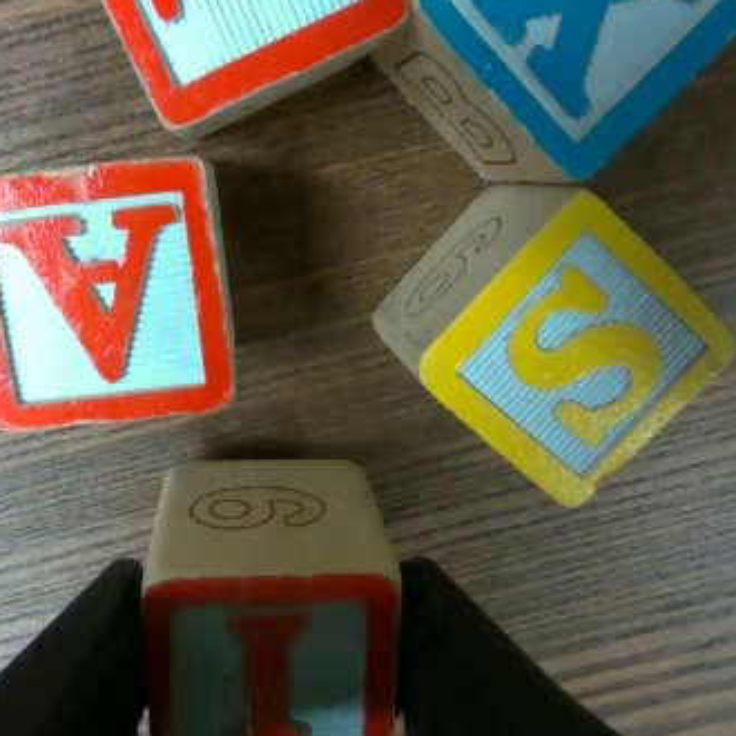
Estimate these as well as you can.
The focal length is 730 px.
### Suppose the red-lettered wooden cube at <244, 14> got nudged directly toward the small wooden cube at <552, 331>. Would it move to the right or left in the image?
right

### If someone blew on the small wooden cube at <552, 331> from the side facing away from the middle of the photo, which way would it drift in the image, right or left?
left

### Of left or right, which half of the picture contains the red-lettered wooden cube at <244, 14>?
left

